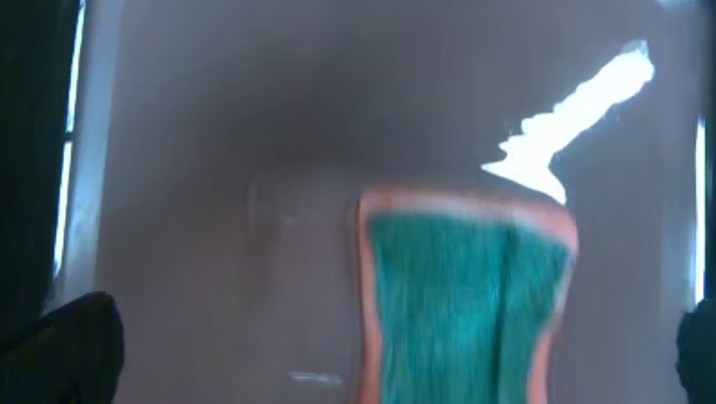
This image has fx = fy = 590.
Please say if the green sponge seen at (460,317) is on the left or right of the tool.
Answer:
Right
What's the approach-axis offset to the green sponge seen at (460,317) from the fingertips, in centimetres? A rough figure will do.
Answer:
Approx. 3 cm
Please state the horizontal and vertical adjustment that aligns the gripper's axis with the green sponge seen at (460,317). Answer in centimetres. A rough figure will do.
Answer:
Right by 1 cm / down by 3 cm
